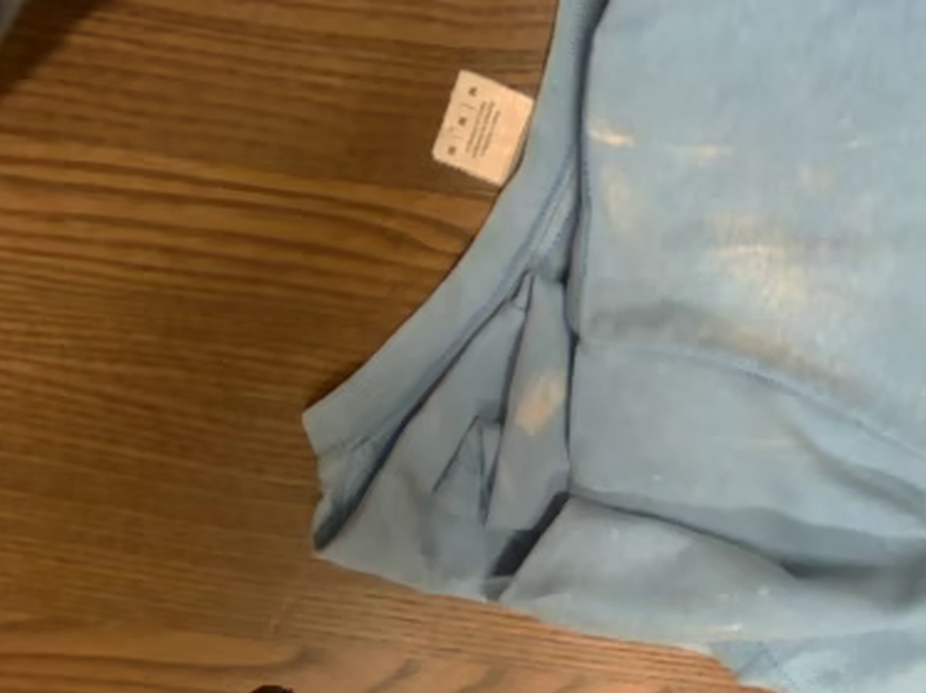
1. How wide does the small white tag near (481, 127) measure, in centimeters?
2.4 centimeters
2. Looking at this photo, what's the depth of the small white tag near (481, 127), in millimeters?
237 millimeters
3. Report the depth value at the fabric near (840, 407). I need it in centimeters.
26.3 centimeters
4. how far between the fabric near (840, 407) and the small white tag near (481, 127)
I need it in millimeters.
144 millimeters
